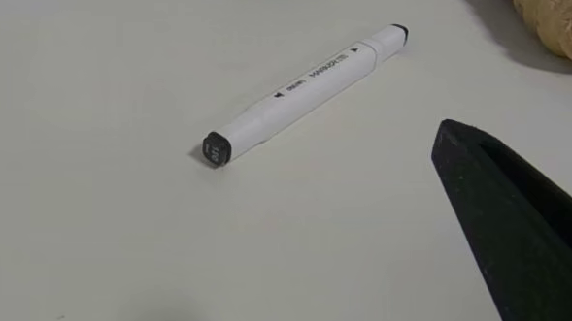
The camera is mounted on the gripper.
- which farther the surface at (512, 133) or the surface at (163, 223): surface at (512, 133)
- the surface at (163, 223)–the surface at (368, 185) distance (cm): 8.9
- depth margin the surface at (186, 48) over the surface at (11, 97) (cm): 5.3
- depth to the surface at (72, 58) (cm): 32.0
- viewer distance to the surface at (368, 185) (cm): 27.6
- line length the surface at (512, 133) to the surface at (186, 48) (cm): 16.6
